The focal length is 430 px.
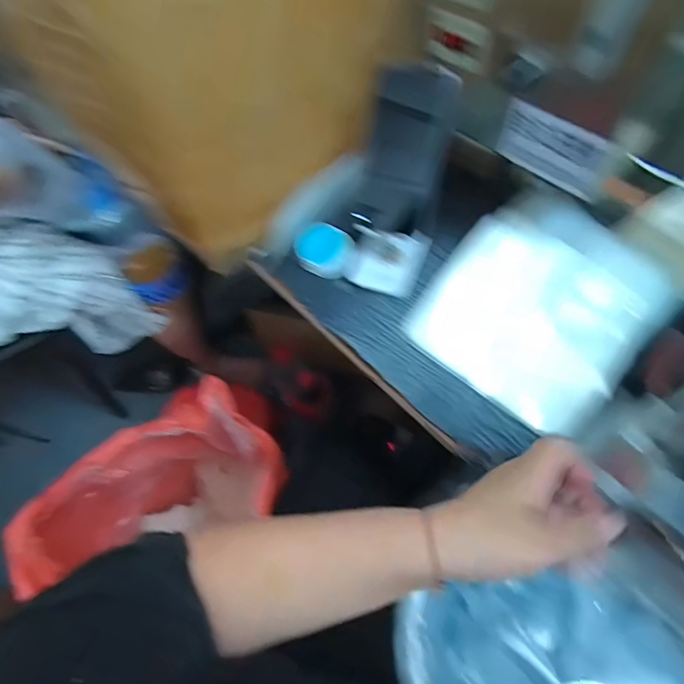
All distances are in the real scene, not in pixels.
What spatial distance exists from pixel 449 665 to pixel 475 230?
1.574ft

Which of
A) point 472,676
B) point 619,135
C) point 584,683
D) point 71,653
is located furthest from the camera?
point 619,135

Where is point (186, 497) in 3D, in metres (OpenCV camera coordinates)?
(-0.329, 0.328, 0.907)

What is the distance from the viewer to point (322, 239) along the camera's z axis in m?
0.523

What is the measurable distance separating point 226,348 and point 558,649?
997 millimetres

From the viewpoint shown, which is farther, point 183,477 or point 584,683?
point 183,477

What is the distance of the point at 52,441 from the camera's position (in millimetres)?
1110

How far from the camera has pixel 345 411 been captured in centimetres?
90.2

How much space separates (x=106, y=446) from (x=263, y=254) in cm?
32.3

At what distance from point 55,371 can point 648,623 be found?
3.784 ft

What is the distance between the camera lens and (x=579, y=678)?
348mm

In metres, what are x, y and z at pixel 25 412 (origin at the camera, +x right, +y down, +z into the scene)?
(-0.759, 0.168, 1.030)

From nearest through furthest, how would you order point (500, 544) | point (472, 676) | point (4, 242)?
point (500, 544) < point (472, 676) < point (4, 242)

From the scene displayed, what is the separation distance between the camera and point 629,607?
333mm

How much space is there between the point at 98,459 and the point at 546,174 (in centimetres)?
62.6

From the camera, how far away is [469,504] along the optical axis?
0.301 metres

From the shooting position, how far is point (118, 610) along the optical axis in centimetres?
26.7

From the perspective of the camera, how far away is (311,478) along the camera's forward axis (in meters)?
0.894

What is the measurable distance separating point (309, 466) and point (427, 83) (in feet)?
2.388

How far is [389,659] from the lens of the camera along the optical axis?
18.33 inches

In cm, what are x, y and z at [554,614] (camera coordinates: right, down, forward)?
(18.1, 23.2, 36.6)

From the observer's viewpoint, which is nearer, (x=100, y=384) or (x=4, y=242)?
(x=4, y=242)

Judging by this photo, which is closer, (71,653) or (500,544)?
(71,653)
